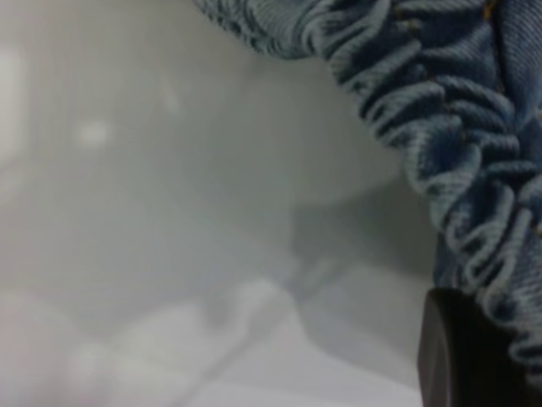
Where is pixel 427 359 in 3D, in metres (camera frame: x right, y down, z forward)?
(0.034, 0.034, 0.129)

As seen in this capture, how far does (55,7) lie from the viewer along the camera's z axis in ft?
0.613

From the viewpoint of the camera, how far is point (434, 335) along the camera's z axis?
0.400ft

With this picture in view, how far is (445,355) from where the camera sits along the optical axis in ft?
0.352

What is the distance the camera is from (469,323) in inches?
4.29

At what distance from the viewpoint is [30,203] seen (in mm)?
199

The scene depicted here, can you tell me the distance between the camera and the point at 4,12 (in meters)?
0.184

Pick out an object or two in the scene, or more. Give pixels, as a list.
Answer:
- waistband [436, 108]

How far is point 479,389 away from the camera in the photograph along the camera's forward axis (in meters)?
0.088

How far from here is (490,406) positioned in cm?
8.4
